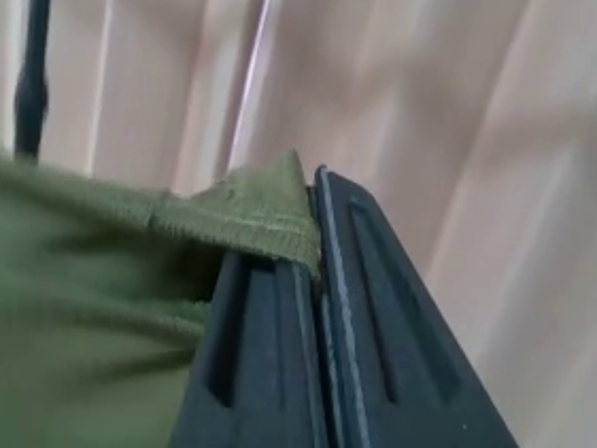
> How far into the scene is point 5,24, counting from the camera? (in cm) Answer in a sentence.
In this image, the depth of point 5,24 is roughly 98.0 cm.
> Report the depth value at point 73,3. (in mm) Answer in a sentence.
Seen from the camera, point 73,3 lies at a depth of 917 mm.
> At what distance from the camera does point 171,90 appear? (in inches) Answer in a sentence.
The camera is separated from point 171,90 by 36.3 in.
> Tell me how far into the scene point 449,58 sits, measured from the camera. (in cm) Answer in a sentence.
The z-distance from the camera to point 449,58 is 74.2 cm.
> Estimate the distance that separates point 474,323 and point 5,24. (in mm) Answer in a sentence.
Between point 474,323 and point 5,24, the distance is 773 mm.
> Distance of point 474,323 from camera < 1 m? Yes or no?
yes
